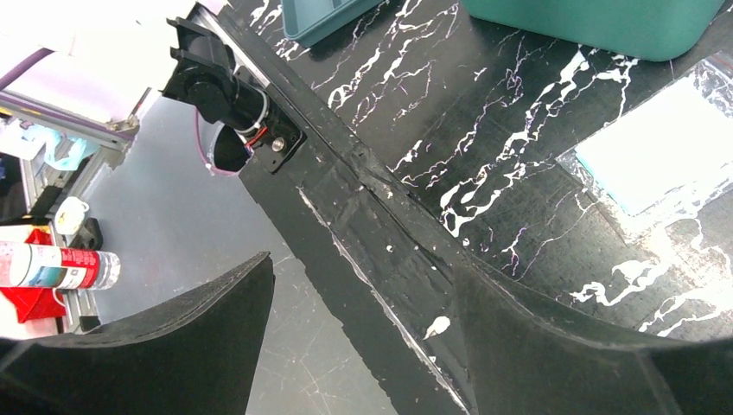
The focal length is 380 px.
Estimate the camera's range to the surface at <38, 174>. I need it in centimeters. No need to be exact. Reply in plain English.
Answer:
In camera coordinates, the surface at <38, 174> has a depth of 85 centimeters.
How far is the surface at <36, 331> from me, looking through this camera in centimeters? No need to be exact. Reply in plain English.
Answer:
The surface at <36, 331> sits 201 centimeters from the camera.
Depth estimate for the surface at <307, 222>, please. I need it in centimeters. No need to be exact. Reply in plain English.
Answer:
The surface at <307, 222> is at a depth of 45 centimeters.
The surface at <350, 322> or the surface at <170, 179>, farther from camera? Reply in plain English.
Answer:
Of the surface at <350, 322> and the surface at <170, 179>, the one with the larger depth is the surface at <170, 179>.
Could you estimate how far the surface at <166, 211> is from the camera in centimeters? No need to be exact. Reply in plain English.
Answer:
Along the camera's viewing axis, the surface at <166, 211> is 60 centimeters out.
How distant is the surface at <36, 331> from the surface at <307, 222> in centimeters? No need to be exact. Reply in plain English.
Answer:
Measured point to point, the surface at <307, 222> and the surface at <36, 331> are 242 centimeters apart.
